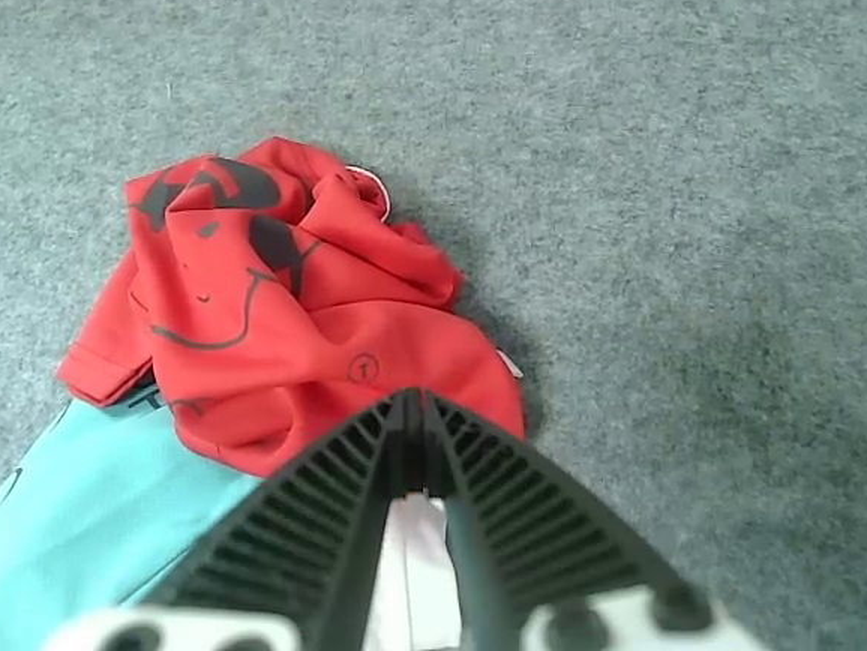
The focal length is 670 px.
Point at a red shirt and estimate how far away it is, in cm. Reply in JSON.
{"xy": [276, 306], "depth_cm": 22.8}
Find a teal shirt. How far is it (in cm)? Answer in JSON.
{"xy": [107, 501], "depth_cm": 24.4}
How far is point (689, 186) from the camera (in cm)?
32.2
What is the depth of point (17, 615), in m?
0.215
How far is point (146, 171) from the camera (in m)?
0.382
